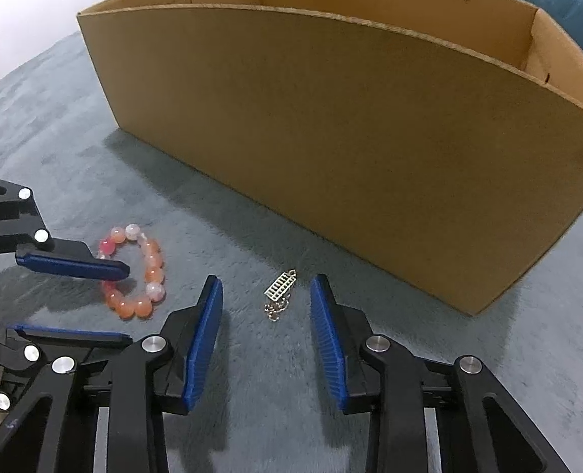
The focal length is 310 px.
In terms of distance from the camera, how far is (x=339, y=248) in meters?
0.15

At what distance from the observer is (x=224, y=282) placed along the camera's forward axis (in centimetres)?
14.5

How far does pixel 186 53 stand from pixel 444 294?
15.4 cm

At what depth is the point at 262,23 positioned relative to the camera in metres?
0.08

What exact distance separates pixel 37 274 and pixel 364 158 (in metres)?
0.19

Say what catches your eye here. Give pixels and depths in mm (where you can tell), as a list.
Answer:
- box [363, 140]: 95 mm
- charm [280, 286]: 142 mm
- blanket [560, 391]

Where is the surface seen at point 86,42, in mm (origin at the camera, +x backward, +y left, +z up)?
(-153, 143, 135)

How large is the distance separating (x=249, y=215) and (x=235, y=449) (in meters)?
0.12

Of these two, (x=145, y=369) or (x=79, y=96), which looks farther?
(x=79, y=96)

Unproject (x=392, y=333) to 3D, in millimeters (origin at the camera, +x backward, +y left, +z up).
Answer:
(-129, -45, -43)

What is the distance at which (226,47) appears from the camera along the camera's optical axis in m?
0.09

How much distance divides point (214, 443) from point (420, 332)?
9.9cm

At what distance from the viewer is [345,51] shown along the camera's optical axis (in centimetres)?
7.3

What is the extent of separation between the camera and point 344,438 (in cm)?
10.3

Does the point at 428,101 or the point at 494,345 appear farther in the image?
the point at 494,345

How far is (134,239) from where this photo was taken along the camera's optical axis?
0.525 feet

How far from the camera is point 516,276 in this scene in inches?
3.71
